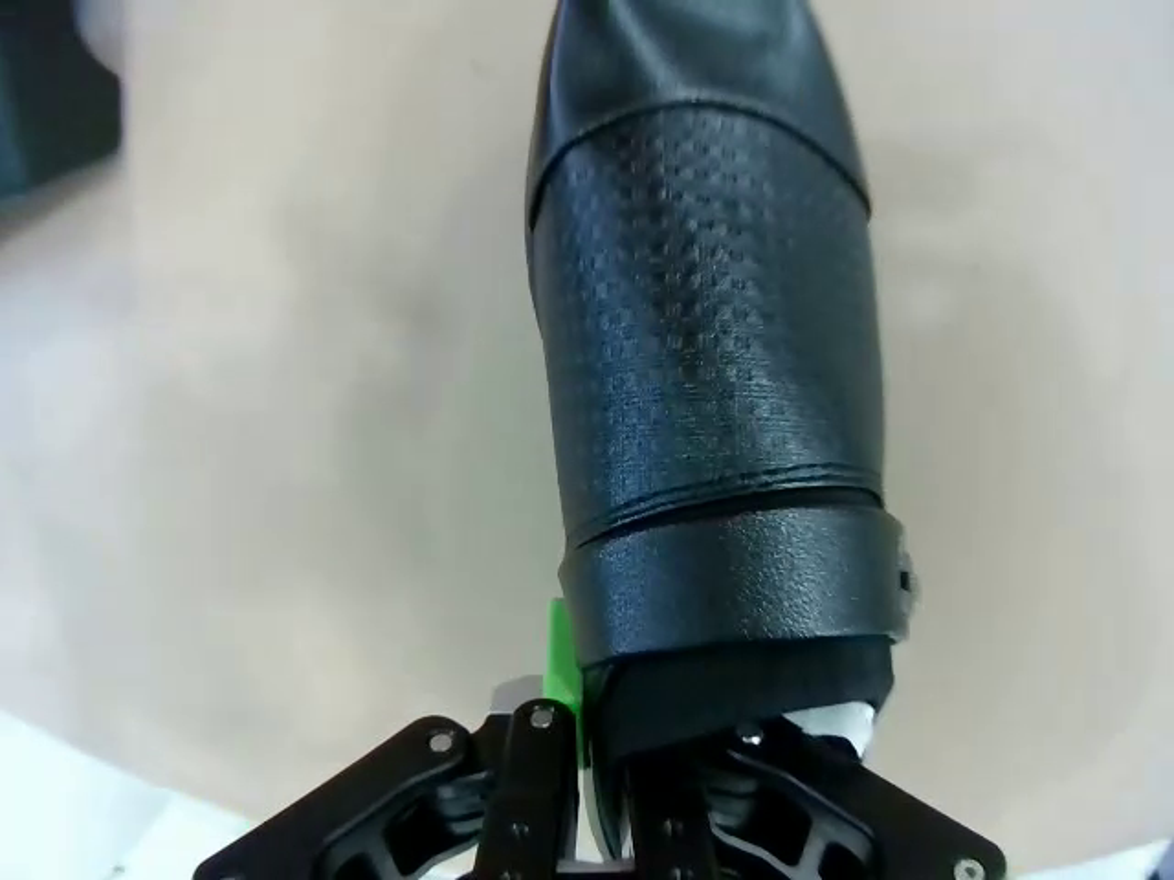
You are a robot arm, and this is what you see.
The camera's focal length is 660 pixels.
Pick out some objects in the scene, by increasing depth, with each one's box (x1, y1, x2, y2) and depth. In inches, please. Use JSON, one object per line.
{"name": "black plastic object", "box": [194, 700, 1005, 880], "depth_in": 3.5}
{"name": "black plastic object", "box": [526, 0, 908, 761], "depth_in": 4.2}

